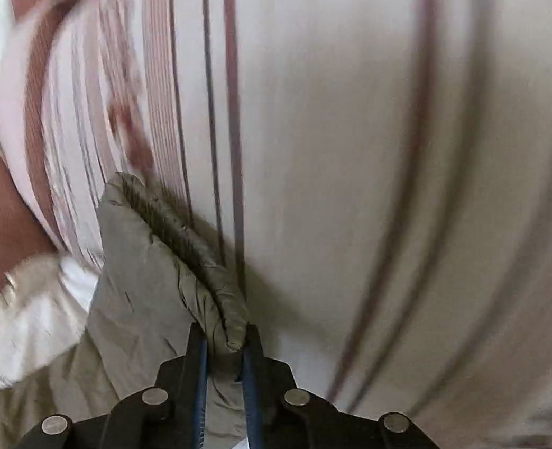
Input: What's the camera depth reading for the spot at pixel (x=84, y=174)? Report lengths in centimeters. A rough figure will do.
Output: ~26 centimeters
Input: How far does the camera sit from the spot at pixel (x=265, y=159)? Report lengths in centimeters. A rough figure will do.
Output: ~12 centimeters
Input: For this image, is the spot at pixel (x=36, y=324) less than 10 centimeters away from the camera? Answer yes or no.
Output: no
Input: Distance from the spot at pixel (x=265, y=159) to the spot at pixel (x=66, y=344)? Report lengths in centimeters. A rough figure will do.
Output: ~34 centimeters
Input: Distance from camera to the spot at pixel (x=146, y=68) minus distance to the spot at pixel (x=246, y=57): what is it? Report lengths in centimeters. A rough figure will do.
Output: ~4 centimeters
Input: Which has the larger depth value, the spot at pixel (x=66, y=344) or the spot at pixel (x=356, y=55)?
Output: the spot at pixel (x=66, y=344)
